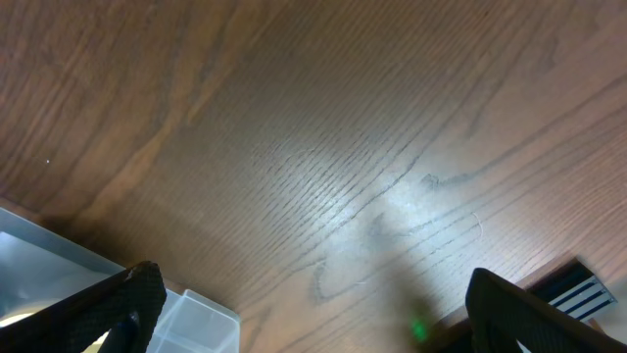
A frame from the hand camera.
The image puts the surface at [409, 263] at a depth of 0.320 meters.
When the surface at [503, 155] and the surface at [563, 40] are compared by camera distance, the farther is the surface at [503, 155].
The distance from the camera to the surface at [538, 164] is 0.280 meters.
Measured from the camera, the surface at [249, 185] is 0.272 meters away.
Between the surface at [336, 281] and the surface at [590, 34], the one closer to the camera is the surface at [590, 34].
